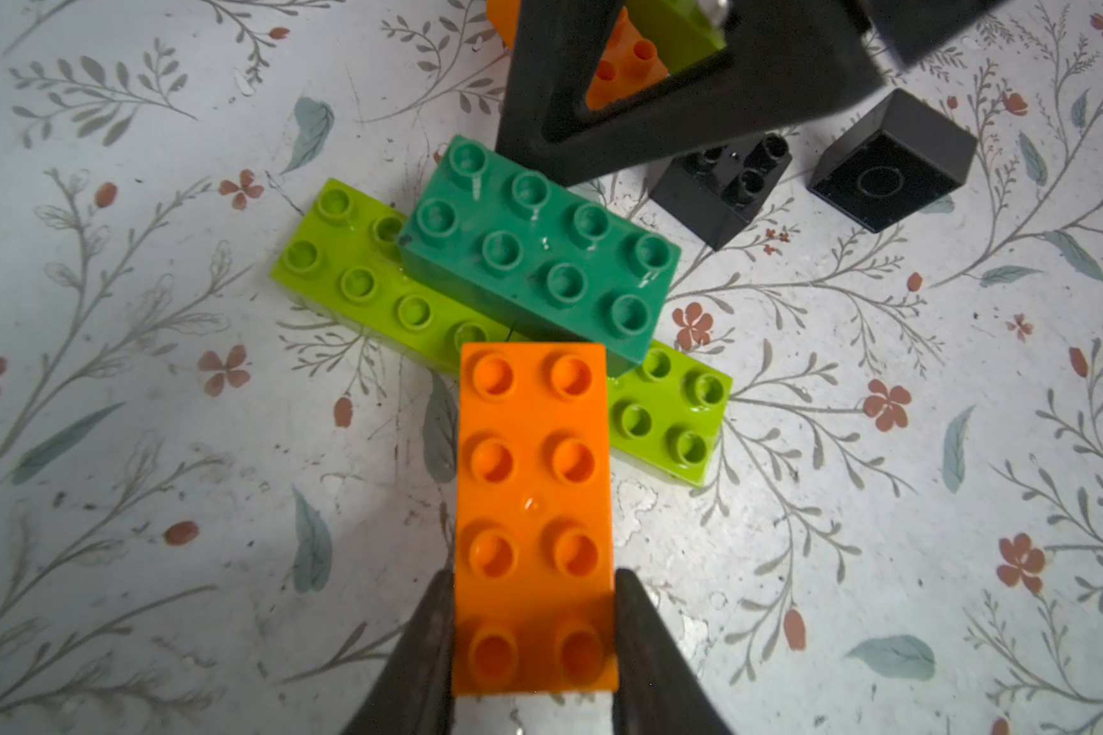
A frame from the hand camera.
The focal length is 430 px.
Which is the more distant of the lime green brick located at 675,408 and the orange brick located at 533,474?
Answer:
the lime green brick
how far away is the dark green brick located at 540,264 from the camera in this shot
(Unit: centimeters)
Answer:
approximately 9.5 cm
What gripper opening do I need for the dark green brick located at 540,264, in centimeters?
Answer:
approximately 3.2 cm
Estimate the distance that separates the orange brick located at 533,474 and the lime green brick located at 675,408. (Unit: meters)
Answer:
approximately 0.049 m
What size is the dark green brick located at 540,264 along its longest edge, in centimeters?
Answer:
approximately 5.7 cm
